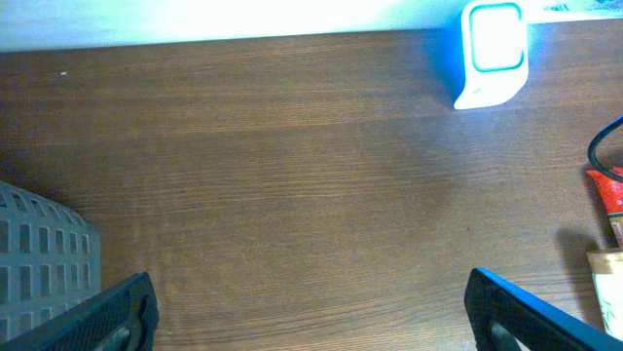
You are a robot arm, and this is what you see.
### Is the grey slotted basket seen at (51, 271) on the gripper's right or left side? Answer in a sentence.
Relative to the gripper, the grey slotted basket seen at (51, 271) is on the left.

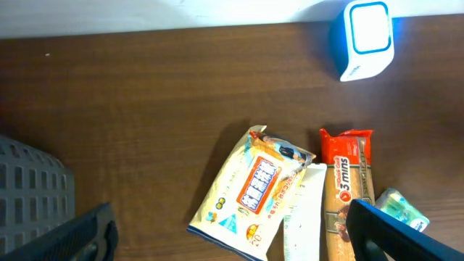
### Is the white barcode scanner seen at (361, 32) on the gripper's right or left side? Answer in a sentence.
Relative to the gripper, the white barcode scanner seen at (361, 32) is on the right.

